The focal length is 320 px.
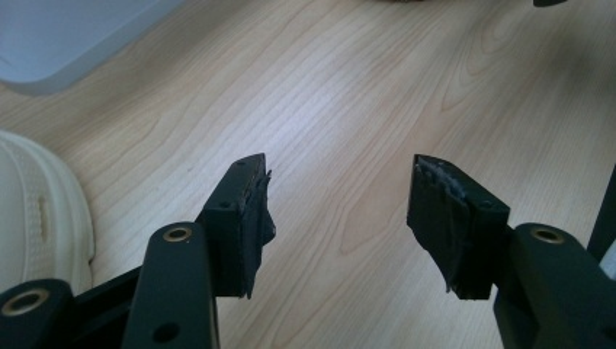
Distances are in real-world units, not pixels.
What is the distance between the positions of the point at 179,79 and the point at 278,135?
71 mm

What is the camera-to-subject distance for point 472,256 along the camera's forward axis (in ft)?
0.244

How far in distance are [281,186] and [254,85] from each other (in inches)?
2.77

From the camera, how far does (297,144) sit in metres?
0.192

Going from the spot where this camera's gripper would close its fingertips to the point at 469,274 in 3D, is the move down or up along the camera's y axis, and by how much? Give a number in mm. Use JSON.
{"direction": "down", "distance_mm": 18}

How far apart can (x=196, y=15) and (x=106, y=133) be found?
0.102m

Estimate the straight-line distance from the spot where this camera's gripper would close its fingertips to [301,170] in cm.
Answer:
7.5

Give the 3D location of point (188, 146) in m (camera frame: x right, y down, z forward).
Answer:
(-0.067, -0.016, 0.179)

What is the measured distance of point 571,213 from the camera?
210 mm

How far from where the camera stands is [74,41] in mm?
181

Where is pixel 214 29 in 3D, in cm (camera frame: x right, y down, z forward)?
(-6.3, -9.8, 21.3)

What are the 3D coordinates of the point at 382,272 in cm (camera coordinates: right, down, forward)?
(4.2, 5.4, 17.2)

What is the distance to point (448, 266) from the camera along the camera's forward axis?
0.263 ft

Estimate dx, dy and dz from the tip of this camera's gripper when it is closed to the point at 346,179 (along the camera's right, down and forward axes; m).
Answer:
(0.013, -0.003, 0.076)

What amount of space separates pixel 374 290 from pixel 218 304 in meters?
0.080

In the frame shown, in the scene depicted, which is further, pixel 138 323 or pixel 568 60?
pixel 568 60

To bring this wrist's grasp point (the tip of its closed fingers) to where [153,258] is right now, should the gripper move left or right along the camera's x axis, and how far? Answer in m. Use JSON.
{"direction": "left", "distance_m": 0.041}

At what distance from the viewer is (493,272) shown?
7.5 centimetres

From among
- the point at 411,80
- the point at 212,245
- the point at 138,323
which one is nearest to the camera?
the point at 138,323

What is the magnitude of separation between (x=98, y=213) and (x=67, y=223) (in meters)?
0.016

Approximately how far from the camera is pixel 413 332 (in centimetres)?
16.4

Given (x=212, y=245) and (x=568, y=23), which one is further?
(x=568, y=23)

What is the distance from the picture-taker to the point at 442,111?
222 mm

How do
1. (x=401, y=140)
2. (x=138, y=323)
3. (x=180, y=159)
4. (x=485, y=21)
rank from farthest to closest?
1. (x=485, y=21)
2. (x=401, y=140)
3. (x=180, y=159)
4. (x=138, y=323)

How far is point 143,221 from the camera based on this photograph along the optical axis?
0.160 metres

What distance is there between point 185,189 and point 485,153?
7.71 inches

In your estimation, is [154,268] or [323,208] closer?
[154,268]
